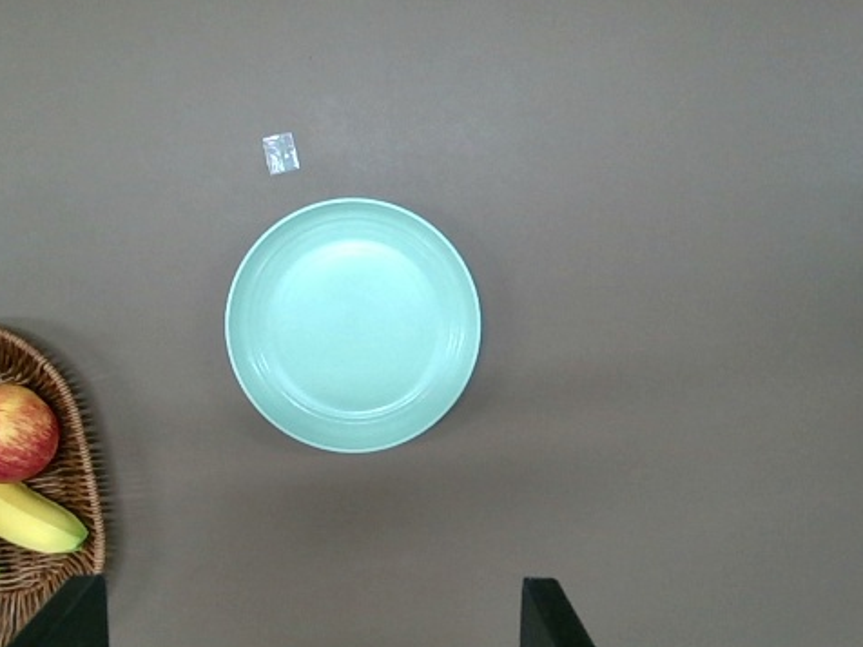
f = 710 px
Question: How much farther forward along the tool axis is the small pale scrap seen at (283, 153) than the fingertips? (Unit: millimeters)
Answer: 407 mm

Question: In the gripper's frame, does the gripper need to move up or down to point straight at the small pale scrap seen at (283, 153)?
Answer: Up

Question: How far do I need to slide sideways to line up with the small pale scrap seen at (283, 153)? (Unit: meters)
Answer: Left by 0.051 m

